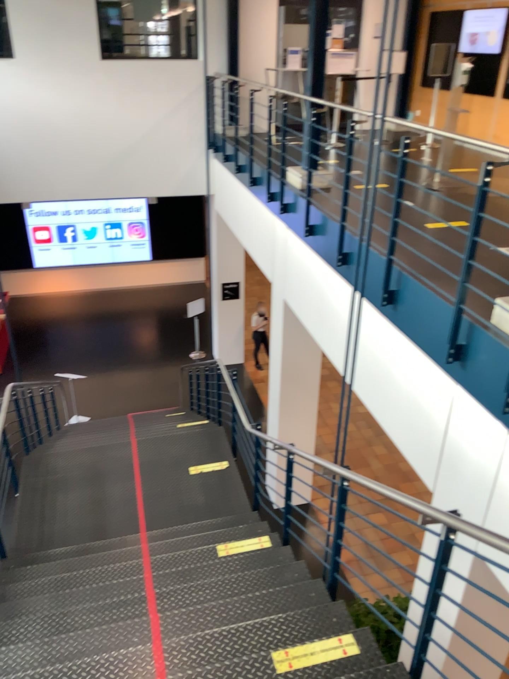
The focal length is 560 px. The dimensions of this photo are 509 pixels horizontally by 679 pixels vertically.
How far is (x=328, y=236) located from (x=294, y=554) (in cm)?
267

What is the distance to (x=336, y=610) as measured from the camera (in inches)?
115

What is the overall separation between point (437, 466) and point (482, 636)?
4.52 ft

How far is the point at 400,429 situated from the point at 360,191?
1.87m

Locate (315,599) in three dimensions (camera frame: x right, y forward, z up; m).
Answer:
(0.35, 3.14, -1.50)

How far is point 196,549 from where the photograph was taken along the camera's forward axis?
162 inches

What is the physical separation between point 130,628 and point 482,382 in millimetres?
2442

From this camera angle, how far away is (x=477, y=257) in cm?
304

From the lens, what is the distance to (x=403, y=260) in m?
3.85

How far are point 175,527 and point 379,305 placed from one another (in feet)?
8.02

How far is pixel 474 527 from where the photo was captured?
347cm

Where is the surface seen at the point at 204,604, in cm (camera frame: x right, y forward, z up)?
(-28, 322, -157)

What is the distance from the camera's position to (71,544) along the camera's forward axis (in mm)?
4582

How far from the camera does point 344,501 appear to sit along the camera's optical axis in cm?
301

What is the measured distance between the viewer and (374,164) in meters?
4.01

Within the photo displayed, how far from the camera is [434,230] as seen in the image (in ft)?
11.0

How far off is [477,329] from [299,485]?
155 cm

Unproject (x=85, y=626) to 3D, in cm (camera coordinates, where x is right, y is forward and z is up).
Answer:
(-96, 318, -167)
